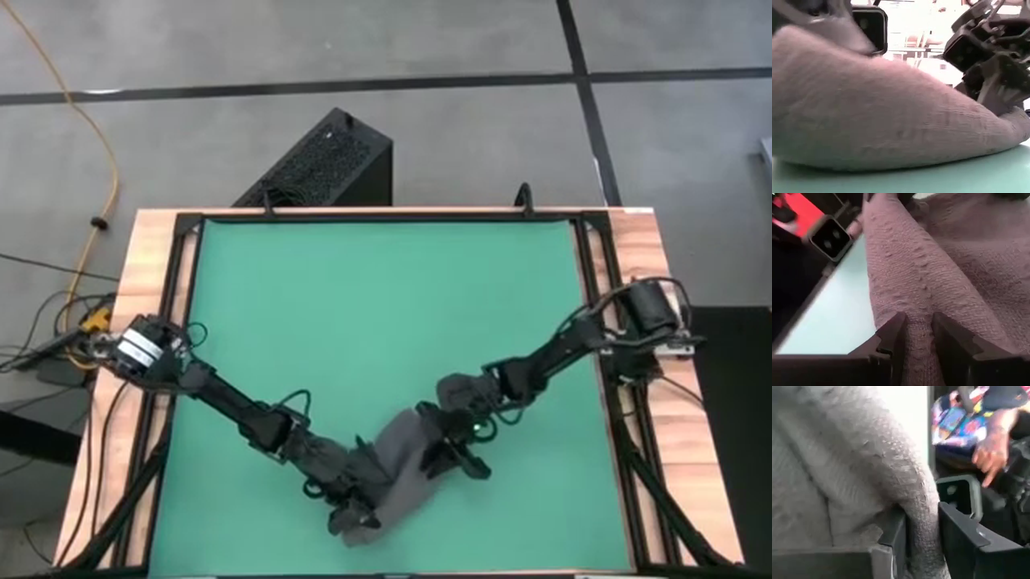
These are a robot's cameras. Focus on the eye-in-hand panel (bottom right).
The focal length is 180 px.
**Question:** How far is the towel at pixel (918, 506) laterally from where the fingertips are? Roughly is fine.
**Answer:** 4 millimetres to the left or so.

